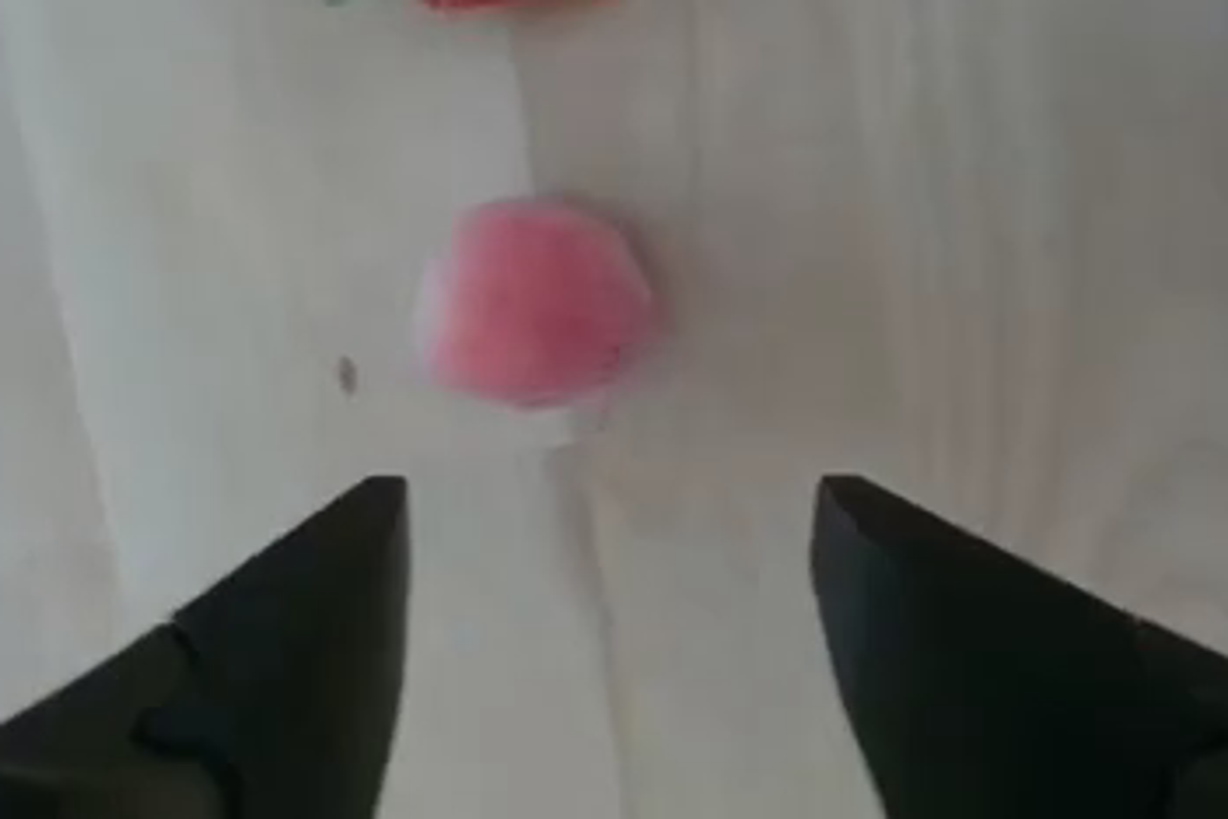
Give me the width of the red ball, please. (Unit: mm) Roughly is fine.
34 millimetres
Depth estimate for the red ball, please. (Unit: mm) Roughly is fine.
152 millimetres
